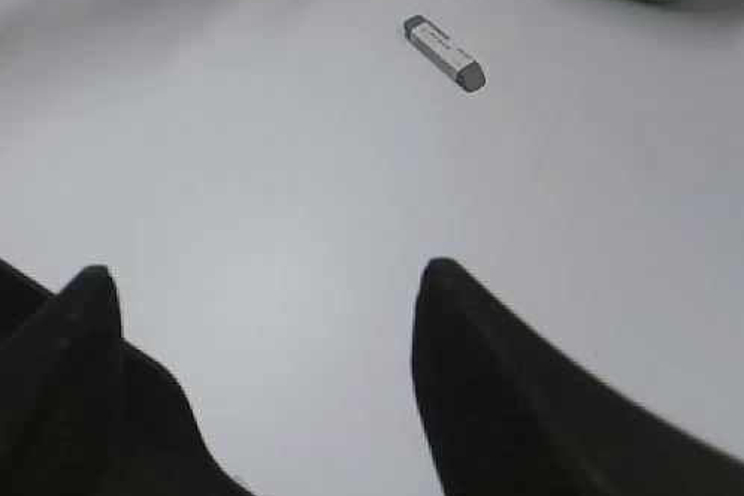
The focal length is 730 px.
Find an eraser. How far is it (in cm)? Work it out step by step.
Pixel: (429, 38)
Endpoints: (407, 19), (482, 85)
Size in pixels = √((482 − 407)² + (85 − 19)²) = 100 px
True size ≈ 6.6 cm
Distance from the camera = focal length × true size / size in pixels = 730 × 6.6 / 100 = 48.2 cm
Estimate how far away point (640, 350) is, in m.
0.357
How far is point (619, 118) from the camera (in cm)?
43.9
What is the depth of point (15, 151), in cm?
43.4
